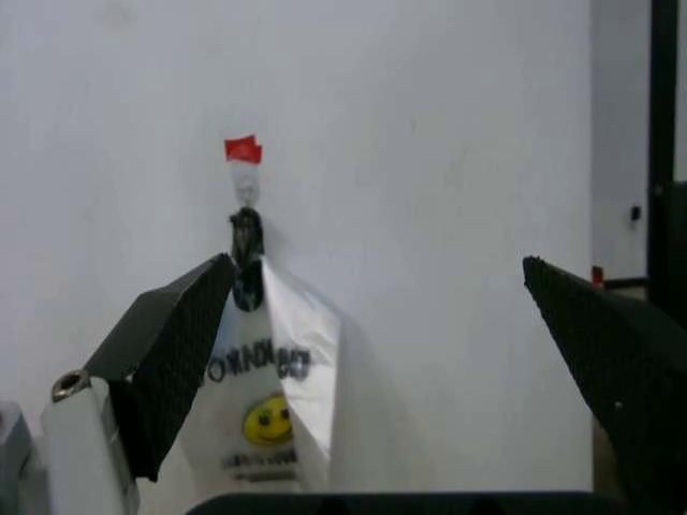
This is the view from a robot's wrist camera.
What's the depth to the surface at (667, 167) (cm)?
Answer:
Close to 84.4 cm.
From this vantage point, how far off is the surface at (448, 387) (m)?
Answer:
Around 0.540 m.
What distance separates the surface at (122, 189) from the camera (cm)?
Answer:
It's about 57.1 cm away.
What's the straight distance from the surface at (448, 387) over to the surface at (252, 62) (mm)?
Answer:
Somewhere around 481 mm.
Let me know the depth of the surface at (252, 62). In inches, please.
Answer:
Somewhere near 20.9 in.
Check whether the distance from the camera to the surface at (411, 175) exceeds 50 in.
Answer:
no
